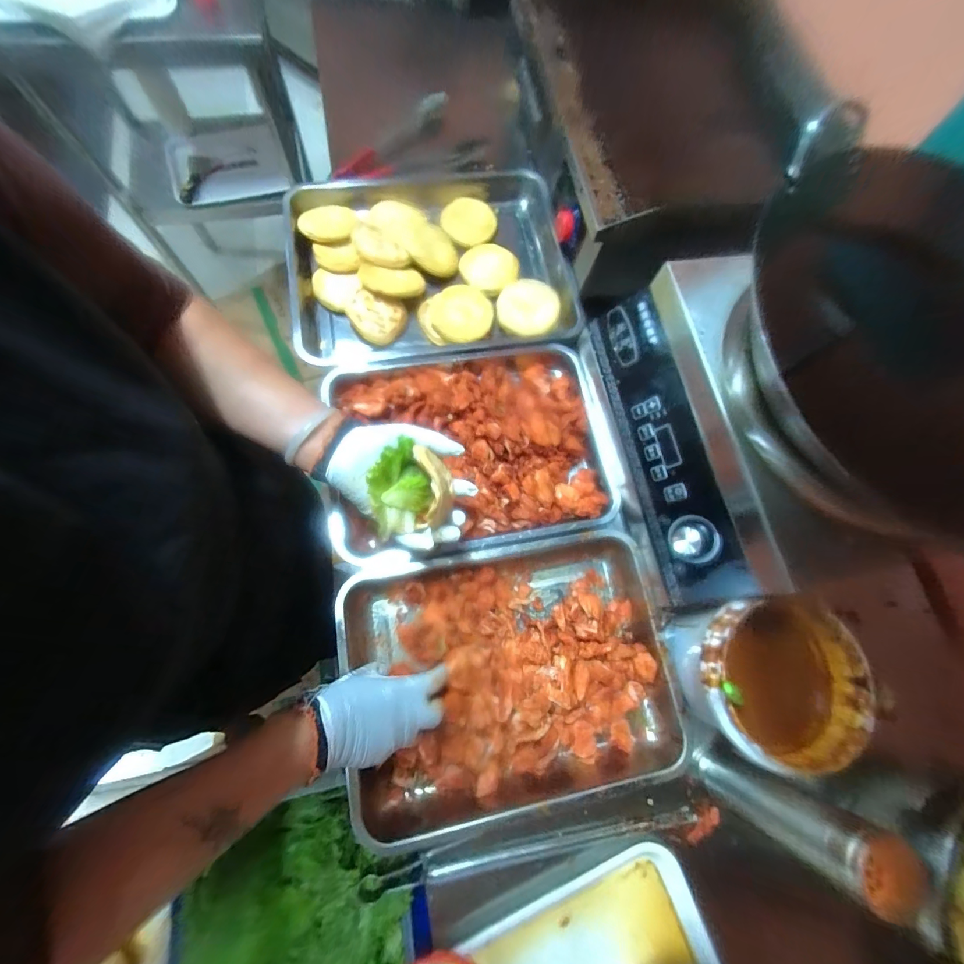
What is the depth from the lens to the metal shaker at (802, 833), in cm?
44.2
